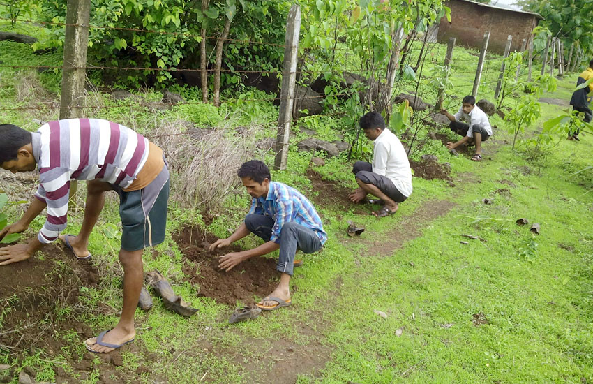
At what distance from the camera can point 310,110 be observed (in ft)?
25.9

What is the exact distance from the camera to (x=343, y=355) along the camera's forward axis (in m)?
3.00

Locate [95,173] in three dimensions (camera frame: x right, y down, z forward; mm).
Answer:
(-1052, -97, 2354)

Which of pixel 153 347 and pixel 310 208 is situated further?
pixel 310 208

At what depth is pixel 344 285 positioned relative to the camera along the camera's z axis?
3.79m

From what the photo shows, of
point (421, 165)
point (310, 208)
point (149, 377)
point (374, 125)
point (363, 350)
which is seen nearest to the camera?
point (149, 377)

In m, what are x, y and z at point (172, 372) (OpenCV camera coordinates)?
(-0.73, 1.07, 2.66)

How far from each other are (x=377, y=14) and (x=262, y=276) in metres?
3.64

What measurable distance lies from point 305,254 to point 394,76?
3.37 metres

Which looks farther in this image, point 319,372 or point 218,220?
point 218,220

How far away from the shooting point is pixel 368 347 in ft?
10.2

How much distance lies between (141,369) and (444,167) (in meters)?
5.52

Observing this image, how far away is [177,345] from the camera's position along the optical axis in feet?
9.38

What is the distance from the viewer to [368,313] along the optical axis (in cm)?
344

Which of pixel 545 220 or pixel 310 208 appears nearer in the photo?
pixel 310 208

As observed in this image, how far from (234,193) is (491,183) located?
3892 mm

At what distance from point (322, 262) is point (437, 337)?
1.21 m

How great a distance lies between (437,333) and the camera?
3260 millimetres

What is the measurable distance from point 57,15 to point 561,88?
14809 millimetres

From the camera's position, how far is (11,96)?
6.27 metres

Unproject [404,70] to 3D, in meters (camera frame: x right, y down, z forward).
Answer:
(1.31, -1.47, 5.44)

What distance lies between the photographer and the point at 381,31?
5.46 metres

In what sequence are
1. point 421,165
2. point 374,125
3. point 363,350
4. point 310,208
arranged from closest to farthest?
point 363,350
point 310,208
point 374,125
point 421,165
